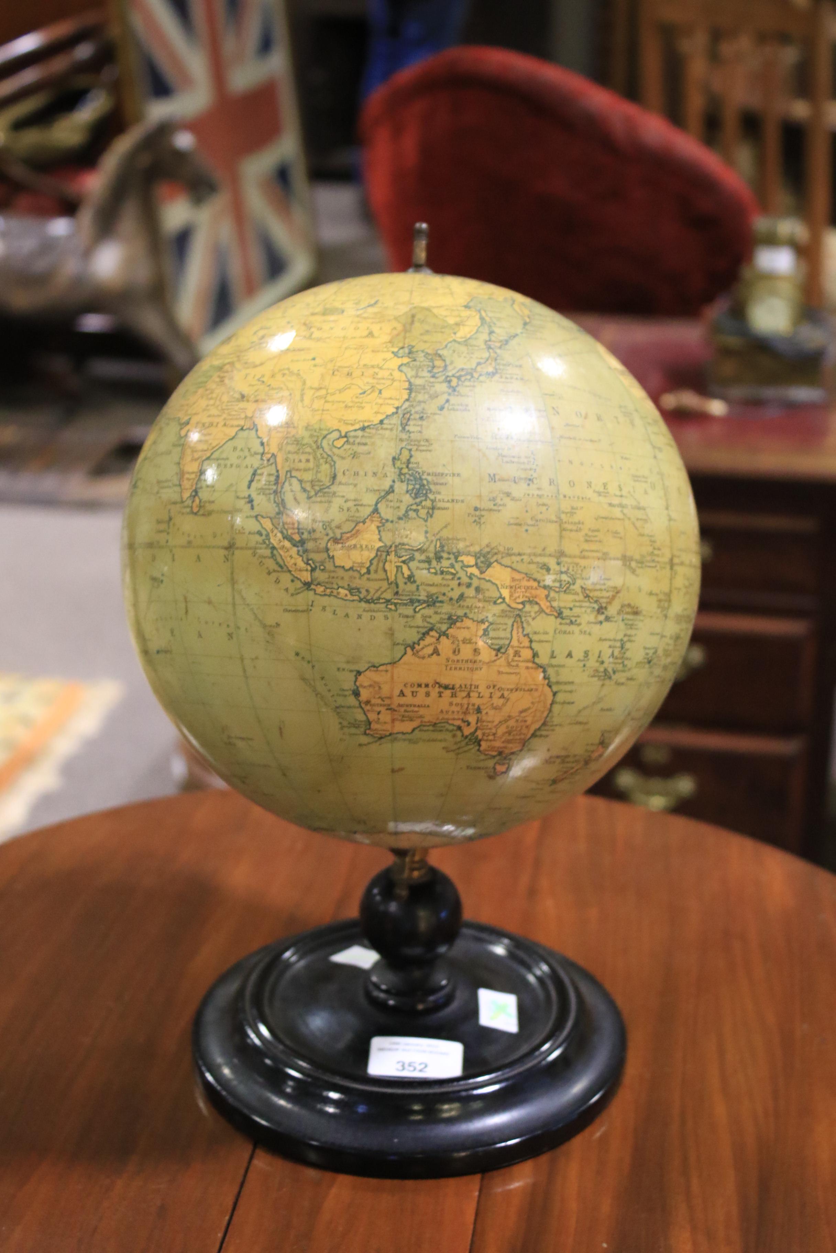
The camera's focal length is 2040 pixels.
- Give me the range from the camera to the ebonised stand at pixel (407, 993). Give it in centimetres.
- 114.4 centimetres
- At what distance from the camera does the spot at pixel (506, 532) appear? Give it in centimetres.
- 98.1 centimetres
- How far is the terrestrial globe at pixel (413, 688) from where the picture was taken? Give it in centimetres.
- 98.9 centimetres
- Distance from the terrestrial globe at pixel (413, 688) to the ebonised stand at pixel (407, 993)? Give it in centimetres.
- 23.4 centimetres
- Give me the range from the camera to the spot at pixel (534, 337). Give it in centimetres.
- 103.1 centimetres
